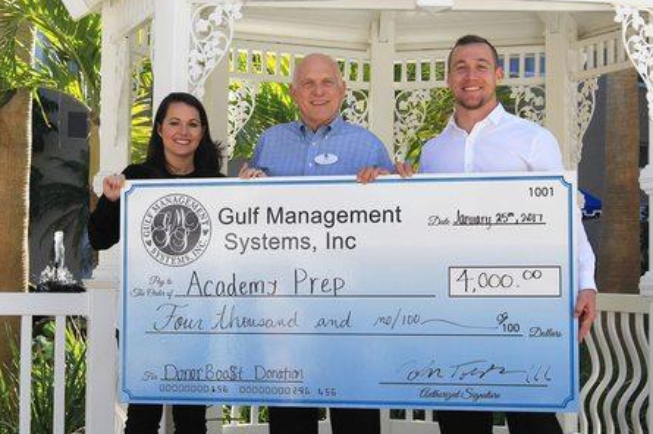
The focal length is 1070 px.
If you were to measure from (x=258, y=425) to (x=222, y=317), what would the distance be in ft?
10.4

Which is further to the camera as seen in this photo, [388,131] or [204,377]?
[388,131]

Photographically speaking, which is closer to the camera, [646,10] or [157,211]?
[157,211]

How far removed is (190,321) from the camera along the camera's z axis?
424 cm

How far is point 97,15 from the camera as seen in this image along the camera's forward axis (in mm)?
8139

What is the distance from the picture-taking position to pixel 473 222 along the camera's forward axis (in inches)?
158

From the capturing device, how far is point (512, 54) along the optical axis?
7555mm

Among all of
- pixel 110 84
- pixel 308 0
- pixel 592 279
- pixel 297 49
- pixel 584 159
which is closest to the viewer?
pixel 592 279

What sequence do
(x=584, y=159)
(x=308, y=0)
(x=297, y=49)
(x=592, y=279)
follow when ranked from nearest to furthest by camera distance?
(x=592, y=279) → (x=308, y=0) → (x=297, y=49) → (x=584, y=159)

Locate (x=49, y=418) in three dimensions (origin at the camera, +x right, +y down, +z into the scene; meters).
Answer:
(-1.54, 1.12, 5.91)

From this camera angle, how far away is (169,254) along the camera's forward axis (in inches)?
168

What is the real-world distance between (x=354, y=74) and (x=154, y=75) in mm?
4245

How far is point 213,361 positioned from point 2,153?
4028 millimetres

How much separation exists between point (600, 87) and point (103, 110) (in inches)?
754

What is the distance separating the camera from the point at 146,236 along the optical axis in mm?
4265

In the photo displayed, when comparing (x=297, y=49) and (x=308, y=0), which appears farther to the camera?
(x=297, y=49)

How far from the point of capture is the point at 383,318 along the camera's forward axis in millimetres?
4099

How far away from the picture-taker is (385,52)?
7.54 metres

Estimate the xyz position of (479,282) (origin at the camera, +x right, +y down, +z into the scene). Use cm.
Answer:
(57, 24, 402)

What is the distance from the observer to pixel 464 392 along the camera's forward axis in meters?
4.00

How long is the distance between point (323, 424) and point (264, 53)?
2582 millimetres

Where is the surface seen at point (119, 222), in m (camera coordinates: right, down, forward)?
(-0.85, 0.02, 4.38)

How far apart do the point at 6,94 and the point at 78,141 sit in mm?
20375
